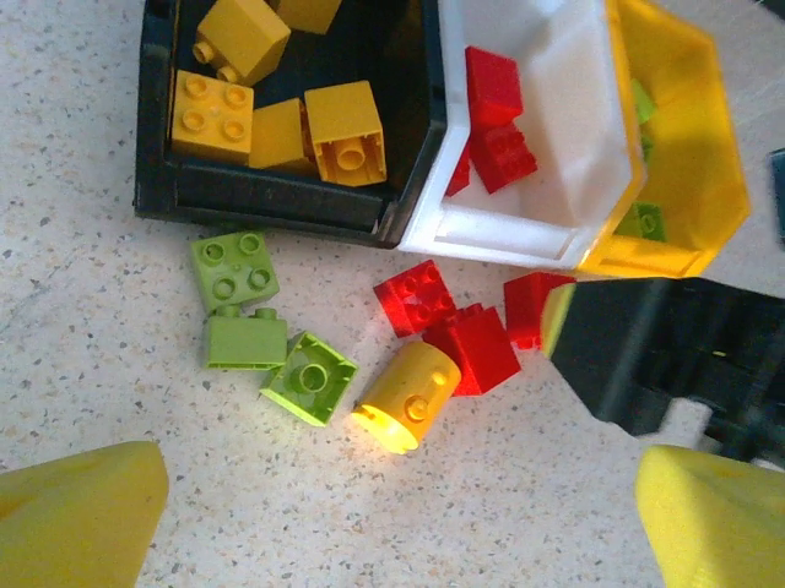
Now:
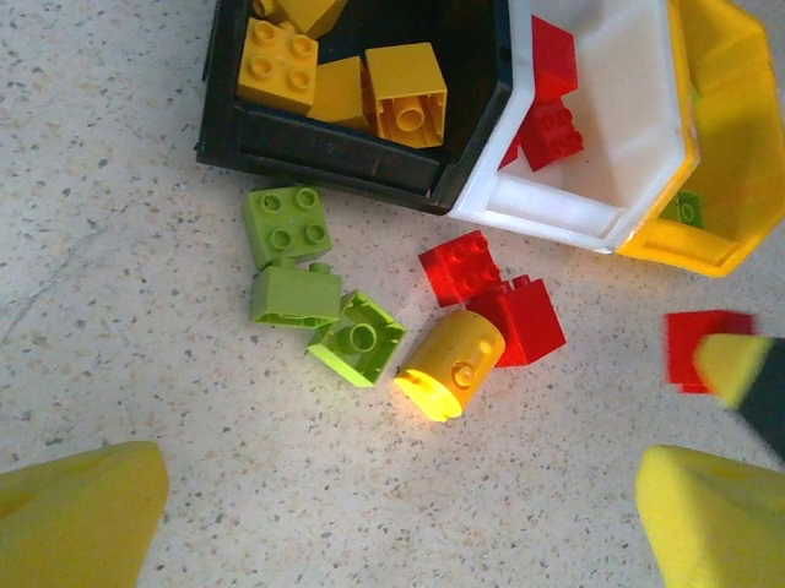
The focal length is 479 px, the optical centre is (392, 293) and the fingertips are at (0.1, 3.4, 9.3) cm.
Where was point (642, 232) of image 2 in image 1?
[597, 250]
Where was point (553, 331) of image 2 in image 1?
[508, 358]
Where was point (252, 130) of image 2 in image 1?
[187, 183]
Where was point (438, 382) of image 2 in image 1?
[391, 417]
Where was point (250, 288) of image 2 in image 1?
[201, 335]
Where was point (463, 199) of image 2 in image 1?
[409, 232]
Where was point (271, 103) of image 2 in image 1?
[207, 155]
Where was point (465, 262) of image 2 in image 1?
[417, 294]
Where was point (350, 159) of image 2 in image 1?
[291, 203]
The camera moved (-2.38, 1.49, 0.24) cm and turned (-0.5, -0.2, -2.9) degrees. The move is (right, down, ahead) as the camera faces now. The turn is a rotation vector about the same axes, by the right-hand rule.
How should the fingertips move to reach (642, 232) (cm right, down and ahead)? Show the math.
In image 1: (597, 250)
Lens distortion: small
Corrected for the turn = (597, 250) rotated by (0.5, 0.2, 2.9) degrees = (601, 256)
Shift in x = 601 - 642 = -41 px
Pixels from centre = 601 - 392 = 209 px
Depth = (focal length × move right - pixels from centre × move ahead) / shift = (479 × (-2.38) - 209 × 0.24) / (-41) = (-1140.02 - 50.16) / (-41) = -1190.18 / (-41) = 29.0 cm
Right of the camera ≈ 15.3 cm
Down from the camera ≈ -3.7 cm
From the fingertips = (right, down, depth) - fingertips = (15.3, -3.7, 29.0) - (0.1, 3.4, 9.3) = (15.2, -7.1, 19.7) cm
Is that point where the fingertips would close? no
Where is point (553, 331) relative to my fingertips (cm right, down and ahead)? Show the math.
In image 1: (508, 358)
Lens distortion: small
Corrected for the turn = (508, 358) rotated by (0.5, 0.2, 2.9) degrees = (506, 360)
Shift in x = 506 - 553 = -47 px
Pixels from centre = 506 - 392 = 114 px
Depth = (focal length × move right - pixels from centre × move ahead) / shift = (479 × (-2.38) - 114 × 0.24) / (-47) = (-1140.02 - 27.36) / (-47) = -1167.38 / (-47) = 24.8 cm
Right of the camera = (x - centre x) × depth / focal length = (553 - 392) × 24.8 / 479 = 8.3 cm
Down from the camera = (y - centre y) × depth / focal length = (331 - 293) × 24.8 / 479 = 2.0 cm
From the fingertips = (right, down, depth) - fingertips = (8.3, 2.0, 24.8) - (0.1, 3.4, 9.3) = (8.2, -1.4, 15.5) cm
Is that point where the fingertips would close? no
